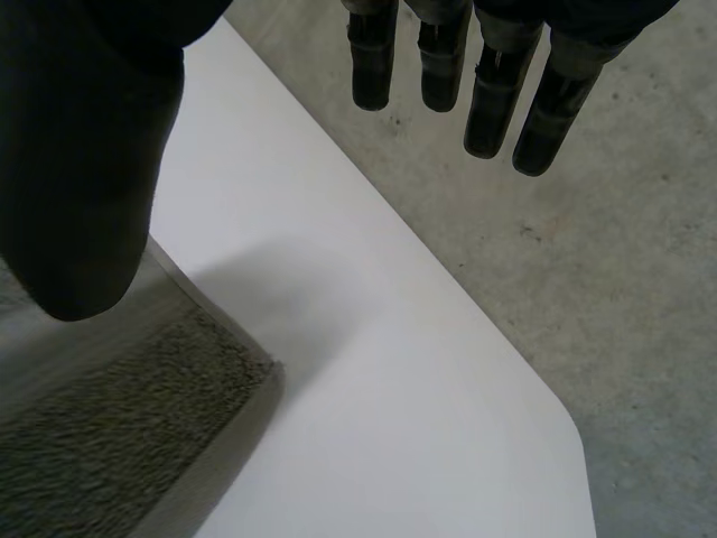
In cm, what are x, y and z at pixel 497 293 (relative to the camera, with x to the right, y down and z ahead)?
(18.3, 3.5, 56.3)

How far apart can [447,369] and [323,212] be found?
0.20 meters

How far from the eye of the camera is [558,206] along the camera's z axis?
50.8 centimetres

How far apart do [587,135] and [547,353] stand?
10.59 inches

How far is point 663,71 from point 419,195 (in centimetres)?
27.9

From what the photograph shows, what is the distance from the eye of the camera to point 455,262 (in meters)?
0.57

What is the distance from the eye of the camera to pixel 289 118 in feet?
1.75

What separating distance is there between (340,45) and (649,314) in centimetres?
48.8

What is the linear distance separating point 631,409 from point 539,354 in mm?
127

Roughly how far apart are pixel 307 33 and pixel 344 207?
0.796 ft

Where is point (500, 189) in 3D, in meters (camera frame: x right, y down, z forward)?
(0.174, -0.090, 0.525)

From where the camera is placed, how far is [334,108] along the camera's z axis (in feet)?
1.86

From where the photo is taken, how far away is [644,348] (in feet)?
1.70

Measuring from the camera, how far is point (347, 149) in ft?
1.89

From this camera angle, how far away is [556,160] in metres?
0.49

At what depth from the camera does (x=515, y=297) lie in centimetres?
55.7

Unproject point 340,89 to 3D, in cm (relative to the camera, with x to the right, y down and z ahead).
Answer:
(-1.8, -22.3, 55.9)

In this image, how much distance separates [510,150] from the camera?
508mm
